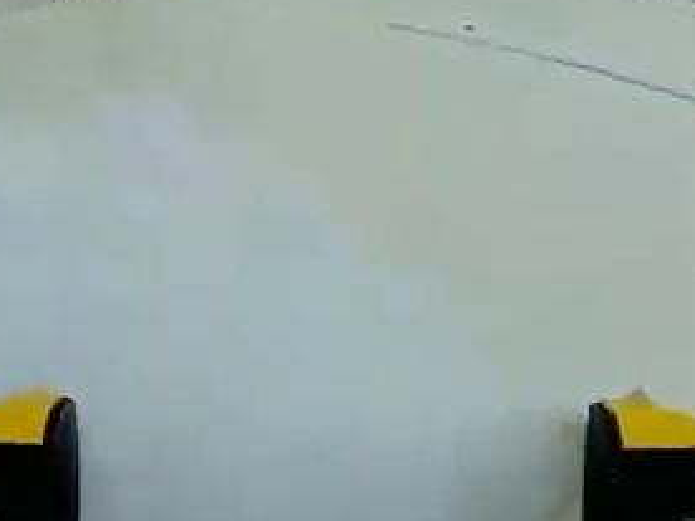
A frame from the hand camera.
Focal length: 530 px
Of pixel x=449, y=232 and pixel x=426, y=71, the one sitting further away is pixel x=426, y=71.
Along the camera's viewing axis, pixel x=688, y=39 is 464 mm out.
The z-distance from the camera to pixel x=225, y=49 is 359 mm.
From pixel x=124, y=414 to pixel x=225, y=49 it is 305 mm.
